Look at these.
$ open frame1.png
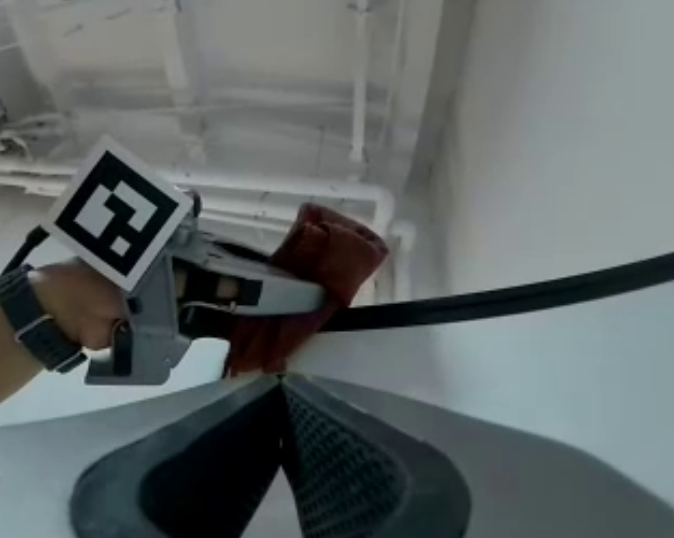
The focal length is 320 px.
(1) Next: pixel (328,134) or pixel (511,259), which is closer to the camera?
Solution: Pixel (511,259).
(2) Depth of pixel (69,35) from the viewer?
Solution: About 1.56 m.
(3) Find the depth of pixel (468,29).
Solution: About 1.48 m.
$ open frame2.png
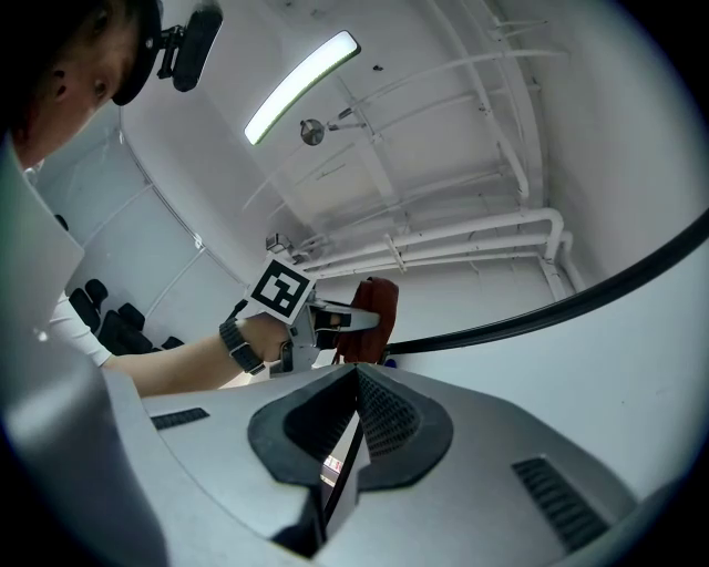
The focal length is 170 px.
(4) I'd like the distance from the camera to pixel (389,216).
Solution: About 2.05 m.
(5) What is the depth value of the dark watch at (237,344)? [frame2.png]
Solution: About 0.18 m.
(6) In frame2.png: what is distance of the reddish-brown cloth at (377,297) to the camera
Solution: About 0.26 m.
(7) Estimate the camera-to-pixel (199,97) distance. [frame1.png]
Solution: About 1.93 m.
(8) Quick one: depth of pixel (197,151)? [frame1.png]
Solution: About 2.21 m.
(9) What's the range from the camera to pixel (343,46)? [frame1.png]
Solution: About 1.68 m.
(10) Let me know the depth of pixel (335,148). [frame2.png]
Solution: About 1.67 m.
